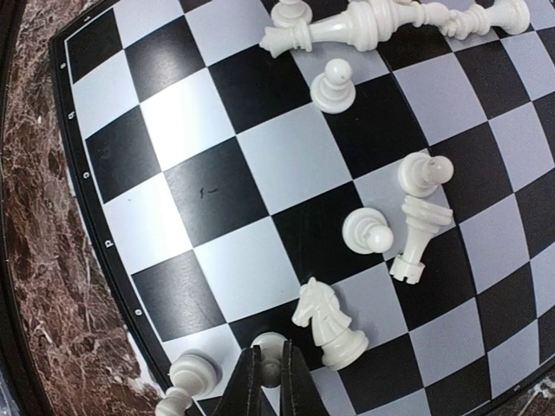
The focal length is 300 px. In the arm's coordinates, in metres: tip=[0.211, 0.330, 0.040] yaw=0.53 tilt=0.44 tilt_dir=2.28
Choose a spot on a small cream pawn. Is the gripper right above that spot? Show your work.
Small cream pawn: at (288, 12)
Where the gripper would land: (270, 359)
Gap right in the picture ≈ 0.007 m
Gap up in the picture ≈ 0.123 m
Picture right, in the arm's axes = (cos(yaw), sin(yaw)) = (cos(0.53), sin(0.53)) = (0.863, 0.506)
Picture up, in the arm's axes = (-sin(yaw), cos(yaw)) = (-0.506, 0.863)
Move = gap right · picture right + gap up · picture up = 0.007 · (0.863, 0.506) + 0.123 · (-0.506, 0.863) = (-0.056, 0.110) m
Goal = tip + move = (0.211, 0.330) + (-0.056, 0.110) = (0.155, 0.440) m
Distance to move = √((-0.056)² + 0.110²) = 0.123 m
Lined up (within 0.02 m)? 0.123 ≥ 0.02, so no
